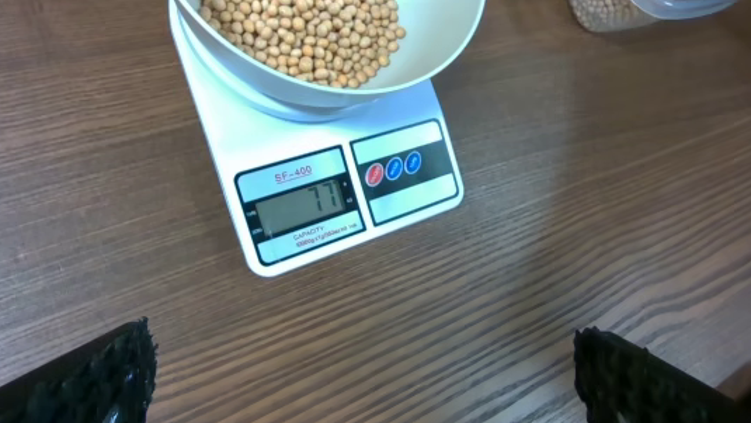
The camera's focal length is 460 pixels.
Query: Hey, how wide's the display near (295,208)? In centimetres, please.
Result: 2.1 centimetres
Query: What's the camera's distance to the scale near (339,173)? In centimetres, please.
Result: 28.0 centimetres
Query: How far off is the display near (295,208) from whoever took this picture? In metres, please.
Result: 0.268 metres
